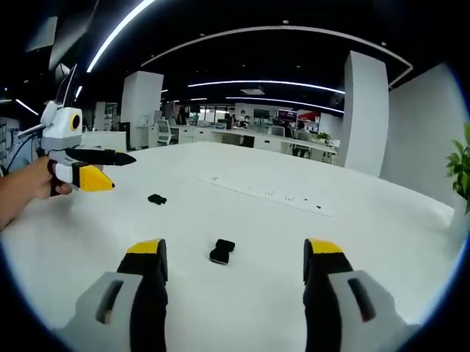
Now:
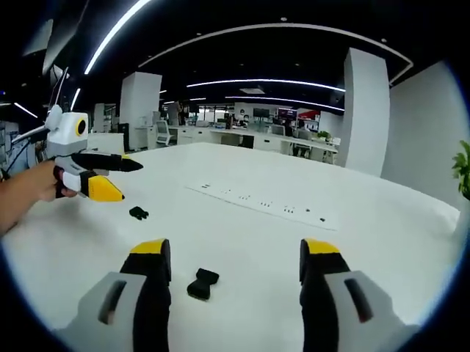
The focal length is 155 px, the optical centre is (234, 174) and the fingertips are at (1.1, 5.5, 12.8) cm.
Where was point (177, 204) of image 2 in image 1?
[189, 192]
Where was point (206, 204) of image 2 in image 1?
[214, 194]
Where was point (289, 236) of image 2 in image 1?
[289, 224]
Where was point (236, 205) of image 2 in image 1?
[242, 194]
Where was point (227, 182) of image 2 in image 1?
[233, 175]
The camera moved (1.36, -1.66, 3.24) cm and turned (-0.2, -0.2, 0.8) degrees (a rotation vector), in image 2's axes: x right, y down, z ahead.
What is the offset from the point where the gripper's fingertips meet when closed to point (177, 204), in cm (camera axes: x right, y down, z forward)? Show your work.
Same point in image 1: (189, 192)
Lens distortion: too large to triangulate
Depth ≈ 23.9 cm
Right of the camera ≈ -9.3 cm
Down from the camera ≈ 4.9 cm
Offset = (right, down, depth) - fingertips = (-9.3, 4.9, 23.9) - (1.1, 5.5, 12.8) = (-10.4, -0.6, 11.1) cm
Would closing now pinch that exact spot? no
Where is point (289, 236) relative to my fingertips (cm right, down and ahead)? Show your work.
Same point in image 1: (289, 224)
Lens distortion: too large to triangulate
Depth ≈ 18.3 cm
Right of the camera ≈ 7.3 cm
Down from the camera ≈ 8.2 cm
Offset = (right, down, depth) - fingertips = (7.3, 8.2, 18.3) - (1.1, 5.5, 12.8) = (6.2, 2.7, 5.5) cm
Would closing now pinch that exact spot? no
